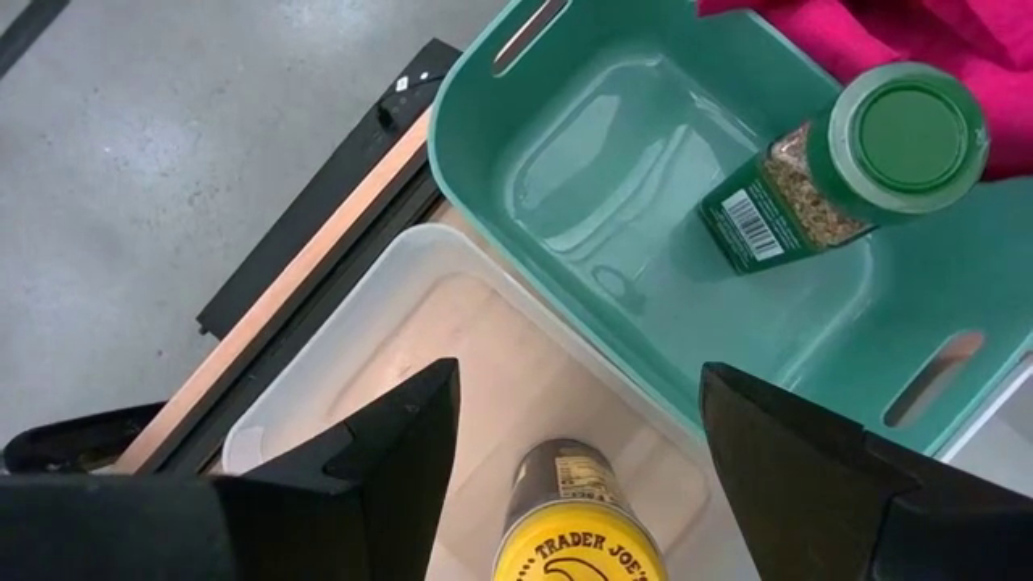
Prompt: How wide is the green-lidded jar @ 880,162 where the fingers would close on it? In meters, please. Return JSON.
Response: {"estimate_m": 0.037}

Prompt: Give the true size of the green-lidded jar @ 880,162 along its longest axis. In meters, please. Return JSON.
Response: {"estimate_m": 0.106}

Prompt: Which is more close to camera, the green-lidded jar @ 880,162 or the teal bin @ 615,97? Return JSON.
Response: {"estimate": "green-lidded jar"}

